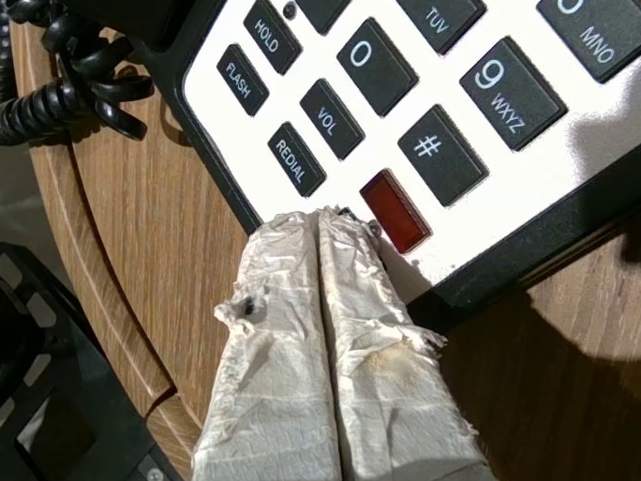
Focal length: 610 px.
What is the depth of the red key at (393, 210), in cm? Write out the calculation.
Physical size ≈ 1.6 cm
Opposite edges: (372, 178), (417, 245)
Size in the image = √((417 − 372)² + (245 − 178)²) = 81 px
Depth = focal length × physical size / size in the image = 610 × 1.6 / 81 = 12.0 cm
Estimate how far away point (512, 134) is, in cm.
9.8
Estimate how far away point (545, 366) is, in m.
0.140
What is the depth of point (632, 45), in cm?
8.3
